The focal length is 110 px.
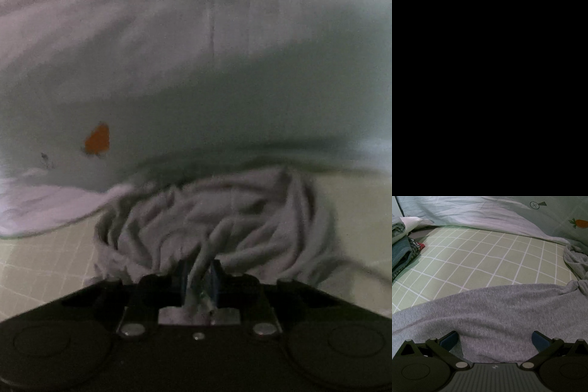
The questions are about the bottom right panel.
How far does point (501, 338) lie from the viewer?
0.427ft

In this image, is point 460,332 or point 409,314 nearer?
point 460,332

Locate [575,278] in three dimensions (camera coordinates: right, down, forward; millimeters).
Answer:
(184, -39, 190)

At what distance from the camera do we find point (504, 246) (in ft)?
0.80

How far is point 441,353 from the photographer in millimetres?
68

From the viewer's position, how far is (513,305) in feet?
0.53

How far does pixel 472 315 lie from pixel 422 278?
0.477 ft

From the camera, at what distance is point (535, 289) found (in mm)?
177

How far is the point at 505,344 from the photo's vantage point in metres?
0.13

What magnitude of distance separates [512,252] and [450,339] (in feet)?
0.67

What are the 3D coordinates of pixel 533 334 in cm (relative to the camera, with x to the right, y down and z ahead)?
(5.2, 4.8, 12.3)

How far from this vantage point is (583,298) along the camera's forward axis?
15.1 cm

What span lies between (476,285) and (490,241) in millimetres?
136

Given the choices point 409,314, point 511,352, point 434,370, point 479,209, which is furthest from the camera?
point 479,209

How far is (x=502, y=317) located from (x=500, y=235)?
22.6cm

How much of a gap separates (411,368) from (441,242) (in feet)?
1.01

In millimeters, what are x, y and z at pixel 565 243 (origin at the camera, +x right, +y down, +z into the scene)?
(211, -152, 246)

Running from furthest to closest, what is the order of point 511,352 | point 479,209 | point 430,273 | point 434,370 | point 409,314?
point 479,209 → point 430,273 → point 409,314 → point 511,352 → point 434,370

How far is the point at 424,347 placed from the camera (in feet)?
0.25

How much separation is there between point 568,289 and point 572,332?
0.272ft

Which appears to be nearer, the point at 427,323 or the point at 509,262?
the point at 427,323

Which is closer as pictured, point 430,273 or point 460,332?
point 460,332

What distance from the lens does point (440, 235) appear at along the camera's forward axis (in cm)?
29.6
